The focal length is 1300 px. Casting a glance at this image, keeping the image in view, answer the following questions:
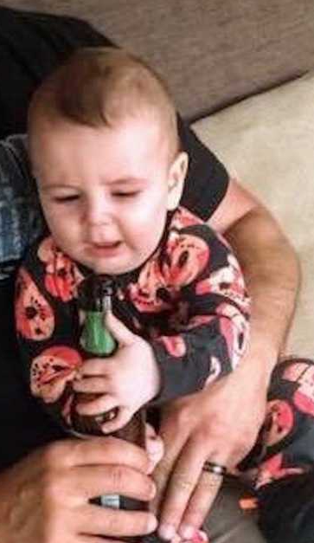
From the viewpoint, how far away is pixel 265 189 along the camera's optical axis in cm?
186

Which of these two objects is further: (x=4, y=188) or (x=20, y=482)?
(x=4, y=188)

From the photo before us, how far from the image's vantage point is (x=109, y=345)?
4.20 ft

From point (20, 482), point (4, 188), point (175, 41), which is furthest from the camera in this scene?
point (175, 41)

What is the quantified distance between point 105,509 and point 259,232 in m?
0.54

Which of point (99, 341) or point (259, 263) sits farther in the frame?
point (259, 263)

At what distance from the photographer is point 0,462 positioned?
1.41 m

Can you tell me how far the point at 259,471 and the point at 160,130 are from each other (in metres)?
0.39

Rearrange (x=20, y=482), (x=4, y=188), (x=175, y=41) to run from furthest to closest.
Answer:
1. (x=175, y=41)
2. (x=4, y=188)
3. (x=20, y=482)

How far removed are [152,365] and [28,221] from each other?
0.30 m

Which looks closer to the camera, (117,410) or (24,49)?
(117,410)

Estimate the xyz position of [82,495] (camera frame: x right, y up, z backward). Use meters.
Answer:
(-0.07, -0.21, -1.21)

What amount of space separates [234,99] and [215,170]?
38 cm

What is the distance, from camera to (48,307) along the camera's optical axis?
1.44 meters

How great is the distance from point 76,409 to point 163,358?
0.10 m

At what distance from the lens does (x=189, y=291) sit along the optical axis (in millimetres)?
1434

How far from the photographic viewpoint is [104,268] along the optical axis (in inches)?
55.1

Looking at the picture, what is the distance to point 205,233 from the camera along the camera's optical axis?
1.47m

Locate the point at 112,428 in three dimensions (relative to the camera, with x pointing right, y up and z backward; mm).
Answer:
(-45, -159, -1317)

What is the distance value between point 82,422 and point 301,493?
0.25 metres

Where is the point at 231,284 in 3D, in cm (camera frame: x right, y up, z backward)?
(8, -1, -144)

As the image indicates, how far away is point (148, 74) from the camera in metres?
1.39

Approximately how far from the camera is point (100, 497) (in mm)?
1238
